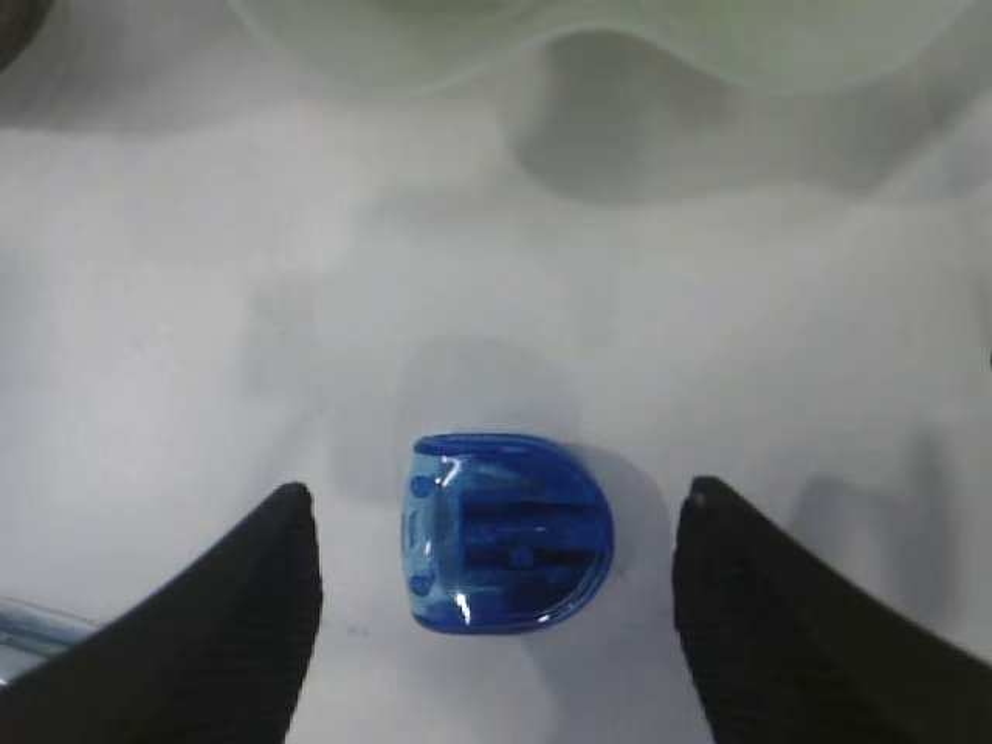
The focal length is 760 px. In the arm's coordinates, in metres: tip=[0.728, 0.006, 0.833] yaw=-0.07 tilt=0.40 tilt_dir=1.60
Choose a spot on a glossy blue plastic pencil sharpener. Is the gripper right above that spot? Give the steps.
Glossy blue plastic pencil sharpener: pixel (507, 523)
Spot straight below the gripper: (495, 469)
Offset right in the image ≈ 0.003 m
Offset up in the image ≈ -0.010 m
Image right, in the arm's axes = (cos(yaw), sin(yaw)) = (cos(-0.07), sin(-0.07)) = (0.998, -0.070)
Image up, in the arm's axes = (-sin(yaw), cos(yaw)) = (0.070, 0.998)
Move = offset right * image right + offset up * image up = 0.003 * (0.998, -0.070) + (-0.010) * (0.070, 0.998) = (0.002, -0.010) m
Goal = tip + move = (0.728, 0.006) + (0.002, -0.010) = (0.730, -0.004) m
Distance to move = sqrt(0.002^2 + (-0.010)^2) = 0.010 m
Lined up (within 0.02 m)? 0.010 < 0.02, so yes
